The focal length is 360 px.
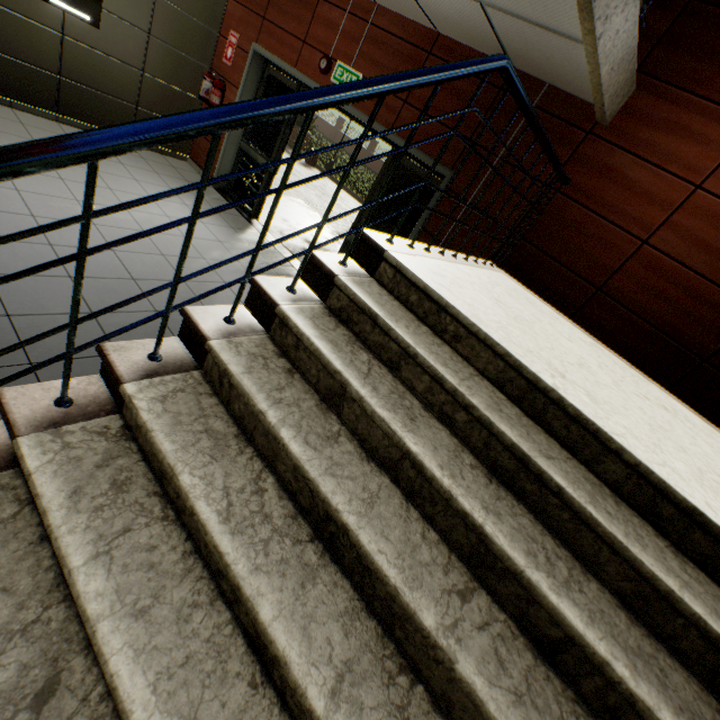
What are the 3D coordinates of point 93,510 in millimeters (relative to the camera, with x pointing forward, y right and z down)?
(1145, -846, 477)

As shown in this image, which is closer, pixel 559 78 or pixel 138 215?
pixel 559 78

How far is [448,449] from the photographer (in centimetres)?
143

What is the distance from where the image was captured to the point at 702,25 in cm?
277

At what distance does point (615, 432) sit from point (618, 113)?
316 centimetres

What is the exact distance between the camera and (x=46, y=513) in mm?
1081

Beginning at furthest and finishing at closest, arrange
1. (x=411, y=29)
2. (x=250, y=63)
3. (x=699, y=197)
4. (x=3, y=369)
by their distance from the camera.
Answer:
(x=250, y=63), (x=411, y=29), (x=699, y=197), (x=3, y=369)

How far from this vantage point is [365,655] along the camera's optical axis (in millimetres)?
1056

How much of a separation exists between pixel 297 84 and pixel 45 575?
647 centimetres

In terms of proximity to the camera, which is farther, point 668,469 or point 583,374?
point 583,374

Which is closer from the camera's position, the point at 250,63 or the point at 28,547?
the point at 28,547

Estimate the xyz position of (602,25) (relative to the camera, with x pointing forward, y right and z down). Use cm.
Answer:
(205, 138, -191)

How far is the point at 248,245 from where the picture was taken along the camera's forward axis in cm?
542

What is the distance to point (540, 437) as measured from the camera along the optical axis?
1.53 metres

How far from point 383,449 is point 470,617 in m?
0.60

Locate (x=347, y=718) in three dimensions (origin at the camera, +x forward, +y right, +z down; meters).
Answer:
(0.93, -0.03, 0.92)

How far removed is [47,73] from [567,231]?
276 inches

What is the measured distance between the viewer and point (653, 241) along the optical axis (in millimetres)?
3109

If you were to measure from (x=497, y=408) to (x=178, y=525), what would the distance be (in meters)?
1.29

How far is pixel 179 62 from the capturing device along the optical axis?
5828mm

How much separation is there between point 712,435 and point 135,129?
375 centimetres

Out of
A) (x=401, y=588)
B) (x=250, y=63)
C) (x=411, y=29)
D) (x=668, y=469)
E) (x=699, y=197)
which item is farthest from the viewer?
(x=250, y=63)

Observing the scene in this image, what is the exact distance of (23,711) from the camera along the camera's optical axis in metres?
0.90
